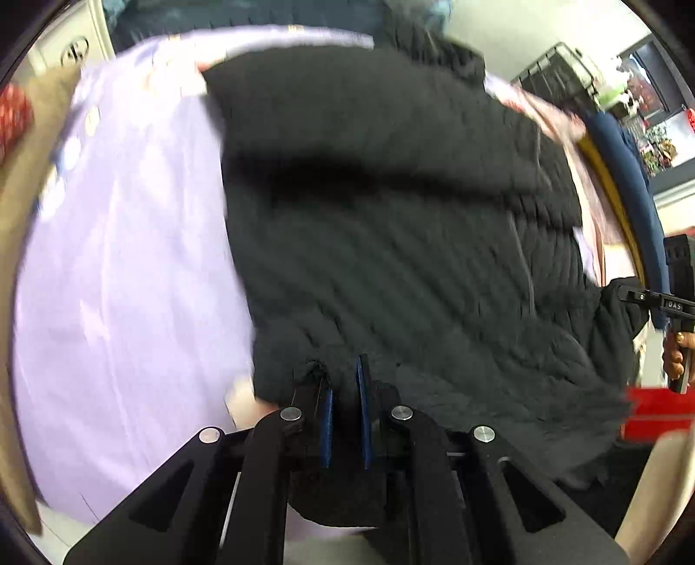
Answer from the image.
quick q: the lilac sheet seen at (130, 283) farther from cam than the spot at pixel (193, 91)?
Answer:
No.
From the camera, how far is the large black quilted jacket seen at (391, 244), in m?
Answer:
0.177 m.
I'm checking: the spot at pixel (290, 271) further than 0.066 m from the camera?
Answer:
Yes.
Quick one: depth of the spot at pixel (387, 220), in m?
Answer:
0.179 m.
